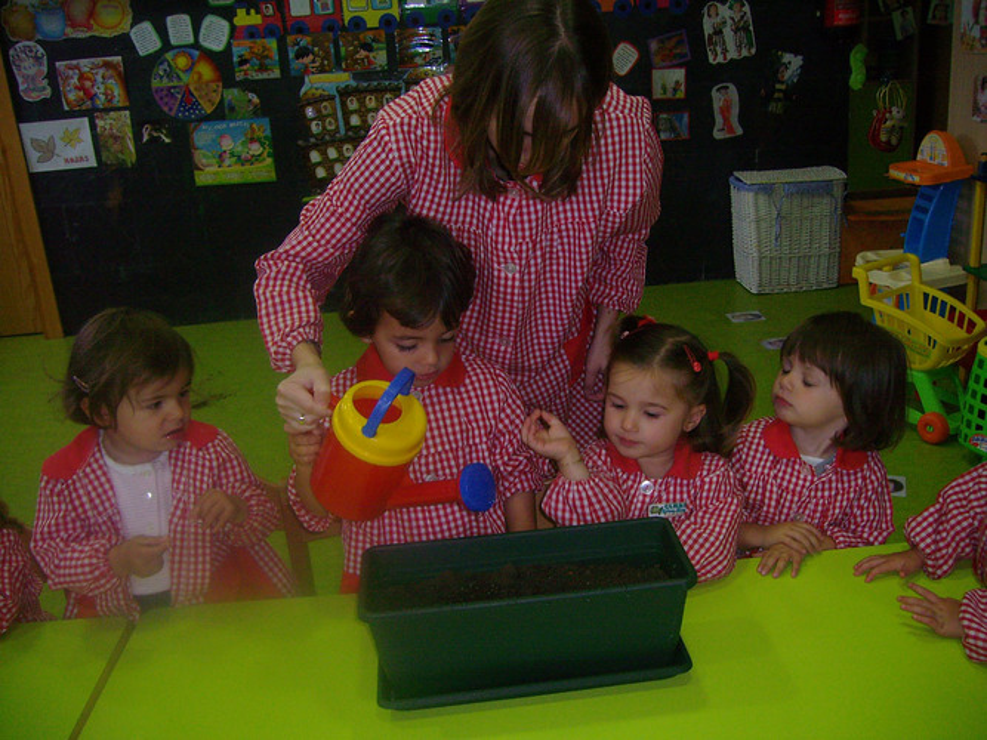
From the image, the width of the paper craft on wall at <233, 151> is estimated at 0.9 feet.
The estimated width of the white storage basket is 1.5 feet.
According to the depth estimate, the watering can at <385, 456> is 5.7 feet from the camera.
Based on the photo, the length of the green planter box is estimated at 1.3 feet.
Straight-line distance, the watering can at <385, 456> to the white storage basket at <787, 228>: 11.2 feet.
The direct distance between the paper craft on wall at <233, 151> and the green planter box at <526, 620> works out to 11.5 feet.
